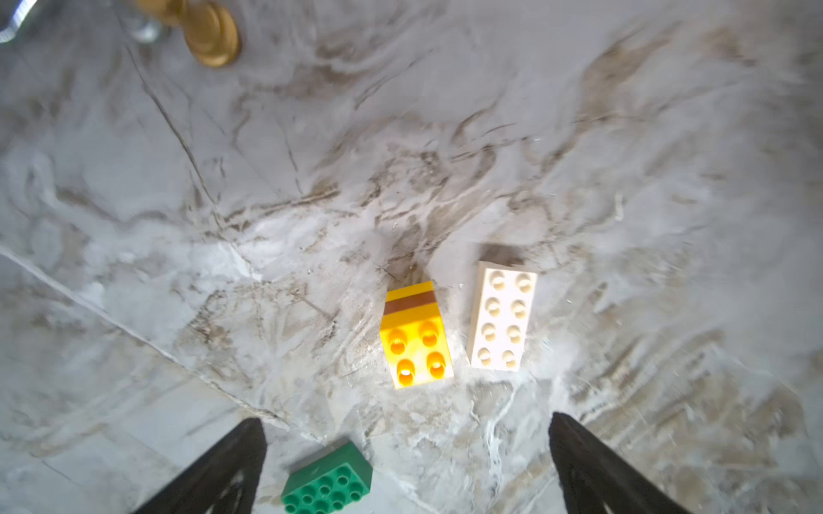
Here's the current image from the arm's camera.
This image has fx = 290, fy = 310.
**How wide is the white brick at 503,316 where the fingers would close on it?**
approx. 35 mm

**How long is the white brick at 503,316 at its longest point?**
approx. 65 mm

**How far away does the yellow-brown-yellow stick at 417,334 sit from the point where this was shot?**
approx. 145 mm

